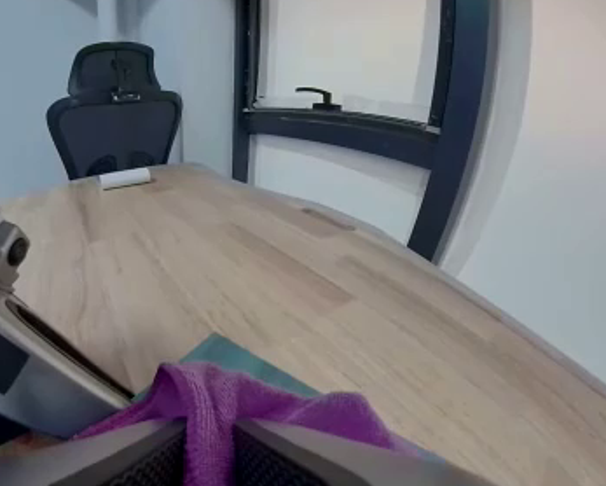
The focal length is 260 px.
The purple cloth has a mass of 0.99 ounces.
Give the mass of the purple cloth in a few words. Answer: 0.99 ounces
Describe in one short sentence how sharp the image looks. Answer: The image is somewhat soft, with fine details slightly blurred.
How far into the scene is the spot at x=435, y=390, counting from the camera? Report lengths in centimetres. Answer: 18.6 centimetres
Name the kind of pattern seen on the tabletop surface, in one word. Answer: Woodgrain
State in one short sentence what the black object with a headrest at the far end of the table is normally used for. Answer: It is normally used for sitting on.
